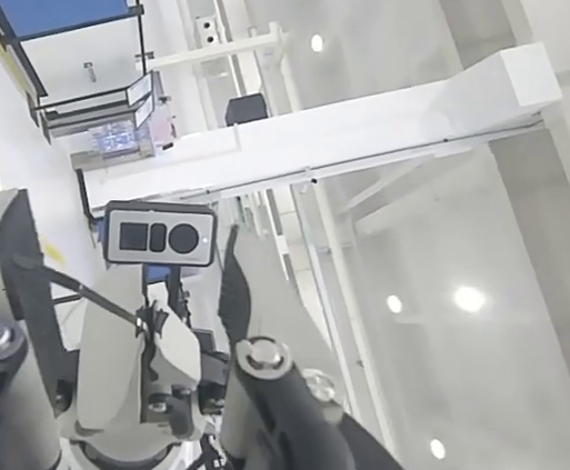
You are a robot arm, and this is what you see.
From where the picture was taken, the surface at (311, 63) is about 202.9 in away.
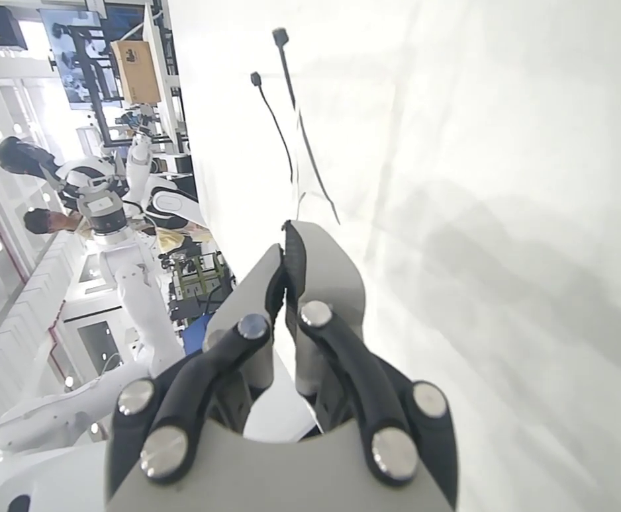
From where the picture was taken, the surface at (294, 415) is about 20.9 in away.
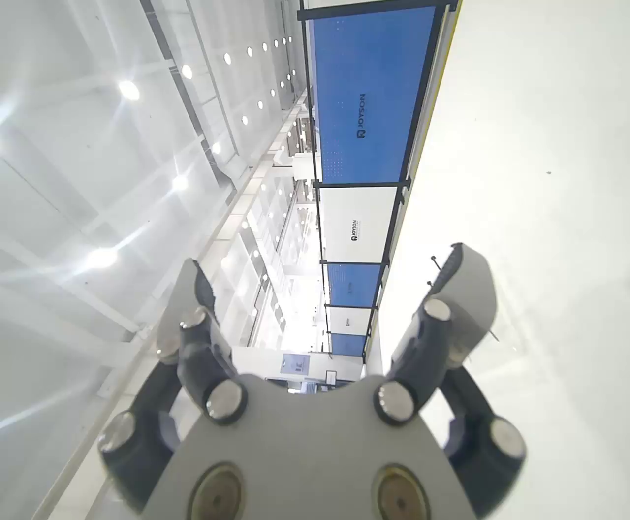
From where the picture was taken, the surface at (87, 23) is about 90.0 in away.
